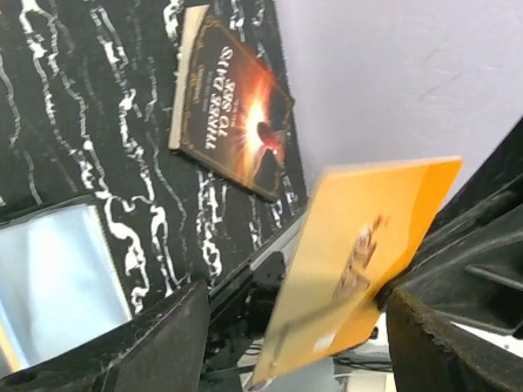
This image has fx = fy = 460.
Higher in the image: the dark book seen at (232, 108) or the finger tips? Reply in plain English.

In the image, the dark book seen at (232, 108) appears higher than the finger tips.

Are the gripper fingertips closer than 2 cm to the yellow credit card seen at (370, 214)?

no

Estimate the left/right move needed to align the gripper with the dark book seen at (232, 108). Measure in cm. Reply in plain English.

The off-center distance of the dark book seen at (232, 108) from the gripper centerline is 7.6 cm left.

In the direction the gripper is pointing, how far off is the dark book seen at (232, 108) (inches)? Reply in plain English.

Counting only the direction the gripper points, the dark book seen at (232, 108) is ahead of the jaw tips by 13.7 in.

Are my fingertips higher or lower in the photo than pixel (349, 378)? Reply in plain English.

The fingertips are higher in the photo.

